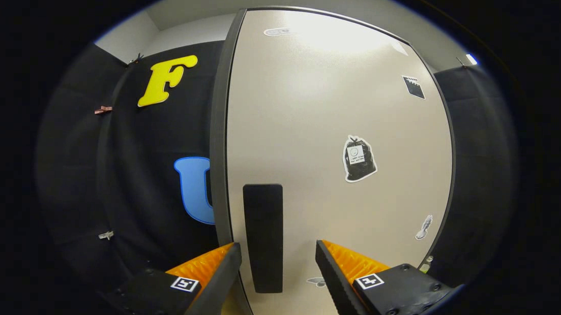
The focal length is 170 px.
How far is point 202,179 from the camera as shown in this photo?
0.576 metres

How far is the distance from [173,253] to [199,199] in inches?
12.97

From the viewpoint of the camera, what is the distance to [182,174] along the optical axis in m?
0.558

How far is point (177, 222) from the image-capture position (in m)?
0.523

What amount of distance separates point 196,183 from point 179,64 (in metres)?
0.630

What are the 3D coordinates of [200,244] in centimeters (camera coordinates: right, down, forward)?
(-32.9, 40.0, 53.4)

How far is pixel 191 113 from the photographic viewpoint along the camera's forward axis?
56.9 cm

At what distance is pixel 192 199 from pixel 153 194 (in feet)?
0.586

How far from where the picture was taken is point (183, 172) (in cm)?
56.0

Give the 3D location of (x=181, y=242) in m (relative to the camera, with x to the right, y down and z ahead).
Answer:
(-0.413, 0.389, 0.512)

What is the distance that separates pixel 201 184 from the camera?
57.3 cm

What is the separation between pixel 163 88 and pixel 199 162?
43.6 centimetres

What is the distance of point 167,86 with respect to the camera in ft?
1.769

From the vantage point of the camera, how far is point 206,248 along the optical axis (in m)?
0.537

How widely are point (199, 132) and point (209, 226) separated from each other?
1.386 feet

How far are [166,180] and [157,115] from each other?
0.317m

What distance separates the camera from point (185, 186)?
0.556m

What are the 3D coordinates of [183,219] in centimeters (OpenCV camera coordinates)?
(-38.3, 27.2, 53.4)
